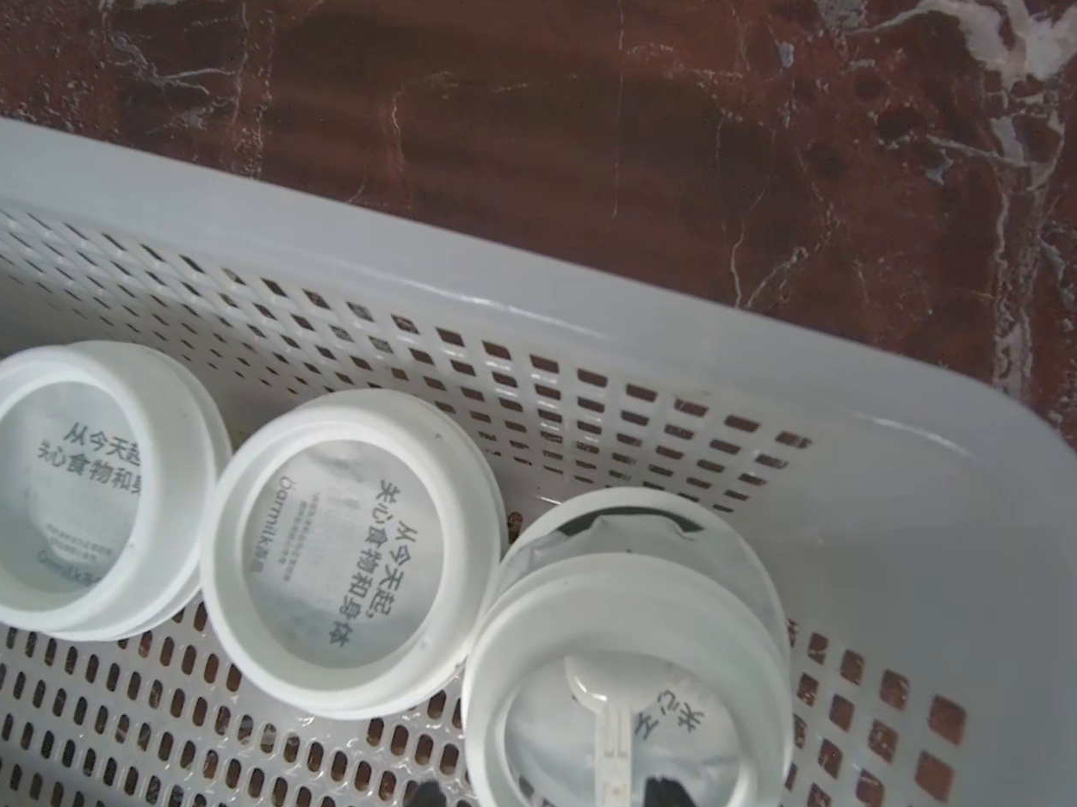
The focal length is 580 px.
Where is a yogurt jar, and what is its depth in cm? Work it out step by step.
Pixel: (628, 679)
Opposite edges: (463, 700), (788, 689)
Size in pixels = √((788 - 463)² + (700 - 689)²) = 325 px
Actual size ≈ 6.7 cm
Depth = focal length · actual size / size in pixels = 580 · 6.7 / 325 = 12.0 cm
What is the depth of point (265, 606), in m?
0.136
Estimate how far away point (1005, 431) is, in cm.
9.6
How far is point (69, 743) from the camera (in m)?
0.227
